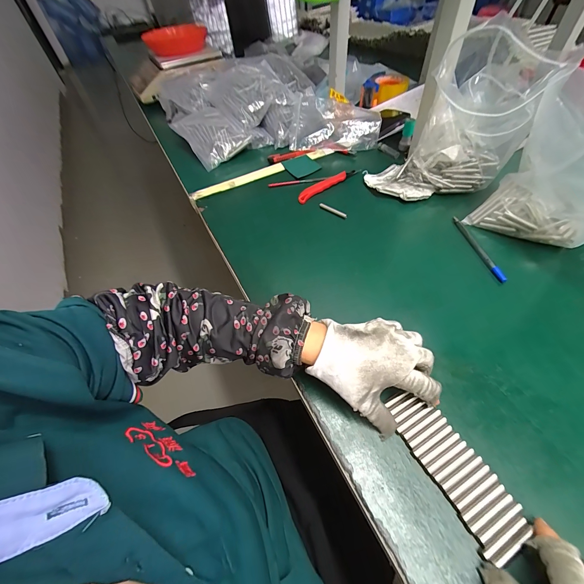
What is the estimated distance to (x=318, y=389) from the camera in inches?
12.62

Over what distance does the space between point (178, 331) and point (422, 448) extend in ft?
0.86

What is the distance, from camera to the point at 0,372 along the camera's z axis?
0.17 m

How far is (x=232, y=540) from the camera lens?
247 millimetres

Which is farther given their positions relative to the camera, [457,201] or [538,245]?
[457,201]

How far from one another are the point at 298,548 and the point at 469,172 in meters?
0.62

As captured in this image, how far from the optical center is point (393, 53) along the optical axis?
1145 millimetres

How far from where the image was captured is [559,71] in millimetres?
328

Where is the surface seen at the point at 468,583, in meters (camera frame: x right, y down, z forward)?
(0.135, 0.223, 0.217)

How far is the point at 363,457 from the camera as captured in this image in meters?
0.27

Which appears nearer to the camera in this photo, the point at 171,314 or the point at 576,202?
the point at 171,314

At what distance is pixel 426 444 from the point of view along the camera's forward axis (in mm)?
272

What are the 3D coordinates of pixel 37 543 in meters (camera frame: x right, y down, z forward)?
(-0.120, 0.119, 0.134)

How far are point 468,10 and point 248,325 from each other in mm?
556

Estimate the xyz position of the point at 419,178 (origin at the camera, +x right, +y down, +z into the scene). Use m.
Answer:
(0.238, -0.212, 0.527)

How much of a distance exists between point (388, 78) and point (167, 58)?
776mm

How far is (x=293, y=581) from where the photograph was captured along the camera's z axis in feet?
0.99

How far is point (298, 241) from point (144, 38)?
3.016ft

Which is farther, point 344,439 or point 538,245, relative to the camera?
point 538,245

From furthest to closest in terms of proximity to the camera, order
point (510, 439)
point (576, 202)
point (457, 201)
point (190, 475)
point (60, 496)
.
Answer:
point (457, 201)
point (576, 202)
point (510, 439)
point (190, 475)
point (60, 496)

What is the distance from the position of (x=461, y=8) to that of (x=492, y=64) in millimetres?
111

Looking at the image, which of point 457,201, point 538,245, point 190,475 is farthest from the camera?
point 457,201

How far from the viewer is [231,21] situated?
1656mm
